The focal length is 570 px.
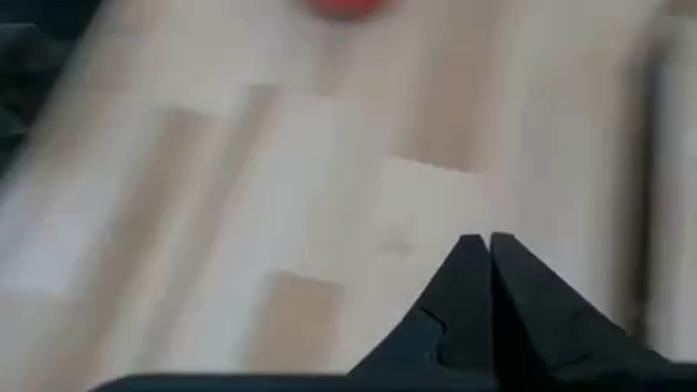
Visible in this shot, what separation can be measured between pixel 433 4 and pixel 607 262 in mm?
186

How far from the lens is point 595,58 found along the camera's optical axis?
32.4cm

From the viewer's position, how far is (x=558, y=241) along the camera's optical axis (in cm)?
28.1

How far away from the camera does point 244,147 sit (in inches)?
12.30

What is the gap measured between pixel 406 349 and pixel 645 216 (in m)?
0.264

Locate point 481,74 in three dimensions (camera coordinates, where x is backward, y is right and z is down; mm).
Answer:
(-324, 78, -71)

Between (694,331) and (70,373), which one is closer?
(694,331)

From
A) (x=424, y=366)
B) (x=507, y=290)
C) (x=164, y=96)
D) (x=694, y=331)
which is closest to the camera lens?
(x=424, y=366)

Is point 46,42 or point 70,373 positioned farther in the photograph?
point 46,42

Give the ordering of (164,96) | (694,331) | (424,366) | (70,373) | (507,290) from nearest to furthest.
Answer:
(424,366), (507,290), (694,331), (70,373), (164,96)

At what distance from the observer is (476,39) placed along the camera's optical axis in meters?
0.334

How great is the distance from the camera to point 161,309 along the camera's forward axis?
280mm

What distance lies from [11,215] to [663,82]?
0.334 m

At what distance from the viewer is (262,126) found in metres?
0.317

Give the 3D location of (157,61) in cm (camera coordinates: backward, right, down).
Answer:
(-33.8, -10.7, -7.7)

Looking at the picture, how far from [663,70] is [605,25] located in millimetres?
72

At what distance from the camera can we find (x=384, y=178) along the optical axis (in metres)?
0.301

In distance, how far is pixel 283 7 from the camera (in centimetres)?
35.0

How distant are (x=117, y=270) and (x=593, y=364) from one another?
0.878ft

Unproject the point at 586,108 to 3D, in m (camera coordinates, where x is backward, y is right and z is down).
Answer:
(-0.310, 0.137, -0.050)

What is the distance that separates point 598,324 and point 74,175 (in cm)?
29.8

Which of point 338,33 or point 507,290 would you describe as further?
point 338,33

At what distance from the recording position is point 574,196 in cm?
29.0
